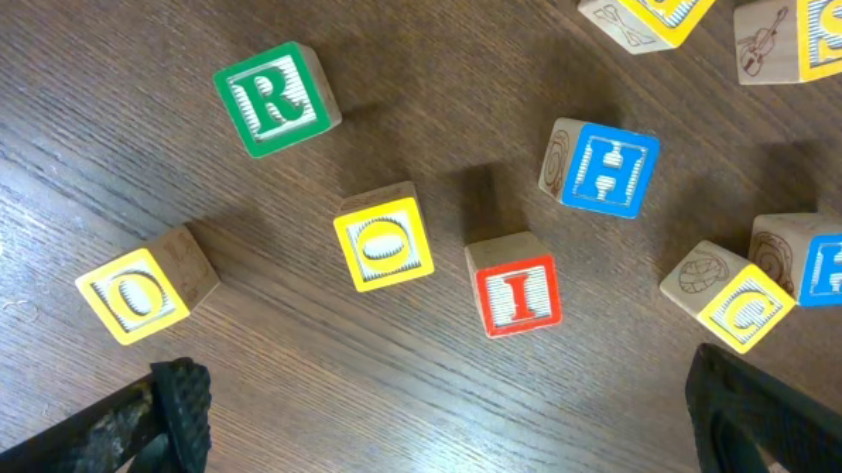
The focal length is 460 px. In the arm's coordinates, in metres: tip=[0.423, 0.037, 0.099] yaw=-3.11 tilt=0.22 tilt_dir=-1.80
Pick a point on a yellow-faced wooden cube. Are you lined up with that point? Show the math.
Yellow-faced wooden cube: pixel (379, 223)
Spot straight below the gripper: (419, 263)
Error right in the picture: about -0.015 m
Error up in the picture: about 0.015 m
Picture right, in the arm's axes = (cos(yaw), sin(yaw)) = (cos(-3.11), sin(-3.11)) = (-1.000, -0.032)
Picture up, in the arm's axes = (-sin(yaw), cos(yaw)) = (0.032, -1.000)
Move = error right * picture right + error up * picture up = -0.015 * (-1.000, -0.032) + 0.015 * (0.032, -1.000) = (0.015, -0.015) m
Goal = tip + move = (0.423, 0.037) + (0.015, -0.015) = (0.438, 0.022) m
Distance to move = sqrt(0.015^2 + (-0.015)^2) = 0.021 m
Lined up (within 0.02 m)? 0.021 >= 0.02, so no
